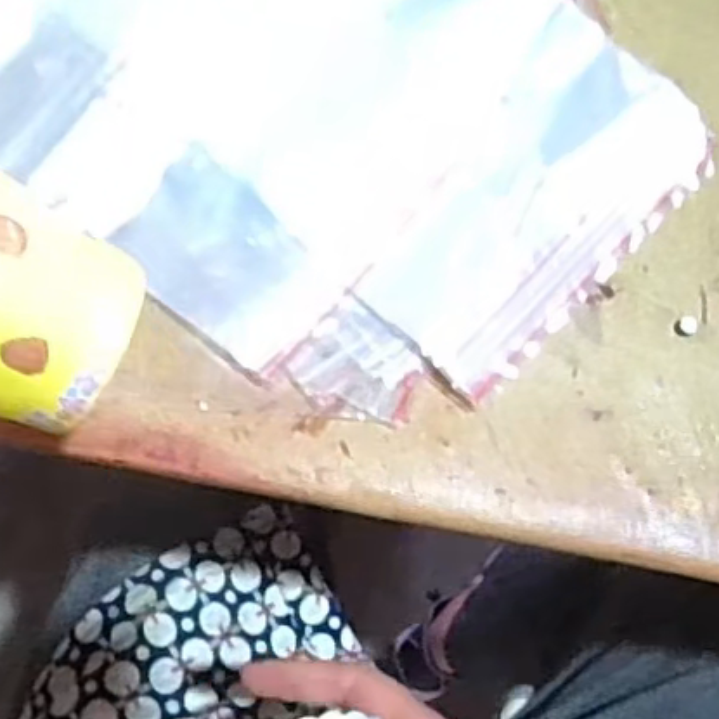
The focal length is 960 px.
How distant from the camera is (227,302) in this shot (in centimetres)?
32.5

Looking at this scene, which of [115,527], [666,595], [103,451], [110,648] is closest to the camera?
[103,451]

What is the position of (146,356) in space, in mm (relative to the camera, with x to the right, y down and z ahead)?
(-68, 0, 321)

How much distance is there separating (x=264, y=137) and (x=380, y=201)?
0.145 feet

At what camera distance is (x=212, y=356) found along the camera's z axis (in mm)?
322

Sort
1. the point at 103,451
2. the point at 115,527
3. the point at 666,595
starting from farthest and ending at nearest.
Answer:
the point at 115,527 → the point at 666,595 → the point at 103,451

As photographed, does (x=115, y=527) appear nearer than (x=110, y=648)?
No

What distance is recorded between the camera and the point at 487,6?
351 mm

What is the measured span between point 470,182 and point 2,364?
170mm

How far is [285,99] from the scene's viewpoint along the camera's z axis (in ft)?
1.124

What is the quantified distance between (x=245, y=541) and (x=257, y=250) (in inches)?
9.41

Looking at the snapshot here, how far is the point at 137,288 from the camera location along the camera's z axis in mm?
249

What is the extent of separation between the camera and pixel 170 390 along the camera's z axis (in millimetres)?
319

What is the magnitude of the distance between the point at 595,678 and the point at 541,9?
0.375 meters

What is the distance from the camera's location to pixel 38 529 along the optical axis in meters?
1.033

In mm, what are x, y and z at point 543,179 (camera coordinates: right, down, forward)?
(64, -62, 338)

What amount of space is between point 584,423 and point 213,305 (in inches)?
5.15

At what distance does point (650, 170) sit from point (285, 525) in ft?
0.939

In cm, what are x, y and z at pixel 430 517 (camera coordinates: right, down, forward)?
(2.4, 5.3, 31.9)

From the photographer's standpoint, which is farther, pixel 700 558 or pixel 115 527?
pixel 115 527

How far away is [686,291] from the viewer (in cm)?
34.2

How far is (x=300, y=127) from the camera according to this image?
13.41 inches

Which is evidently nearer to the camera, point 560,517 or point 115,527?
point 560,517
